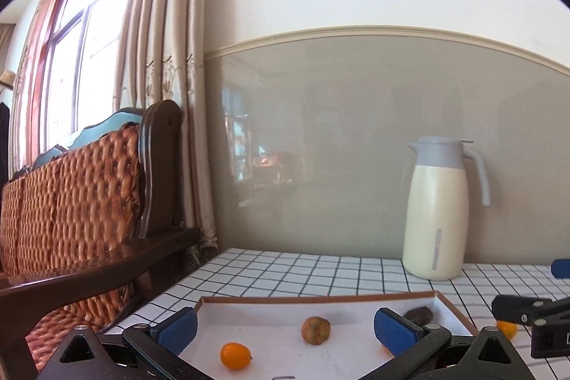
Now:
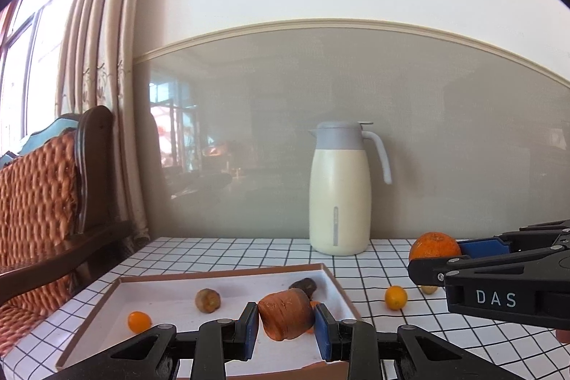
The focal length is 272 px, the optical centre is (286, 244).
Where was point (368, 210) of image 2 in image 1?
[465, 233]
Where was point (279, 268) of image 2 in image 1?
[389, 295]
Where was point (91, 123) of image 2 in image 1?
[159, 118]
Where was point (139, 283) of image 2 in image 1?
[228, 305]
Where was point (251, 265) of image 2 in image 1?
[348, 288]
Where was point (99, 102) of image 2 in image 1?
[165, 97]
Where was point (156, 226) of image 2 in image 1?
[224, 235]
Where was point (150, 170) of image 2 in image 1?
[222, 174]
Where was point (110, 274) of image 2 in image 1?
[179, 287]
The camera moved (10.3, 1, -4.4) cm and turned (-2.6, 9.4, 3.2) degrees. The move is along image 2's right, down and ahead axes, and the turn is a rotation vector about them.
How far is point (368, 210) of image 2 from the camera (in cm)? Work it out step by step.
In image 1: (465, 233)
Lens distortion: too large to triangulate
Estimated depth ≈ 55.3 cm
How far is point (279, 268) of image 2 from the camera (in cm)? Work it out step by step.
In image 1: (389, 295)
Lens distortion: too large to triangulate
Estimated depth ≈ 41.4 cm
